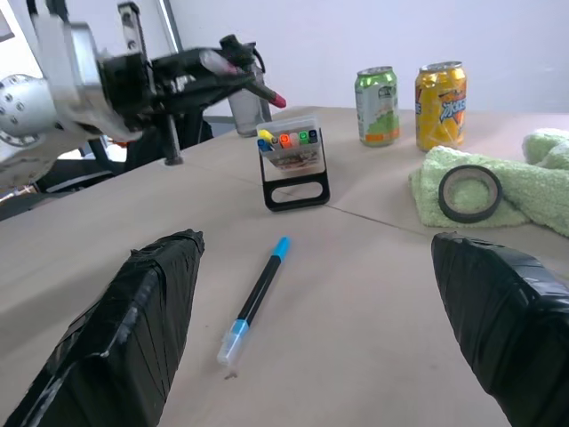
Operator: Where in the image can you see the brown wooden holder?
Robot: I can't answer that: there isn't a brown wooden holder in the photo.
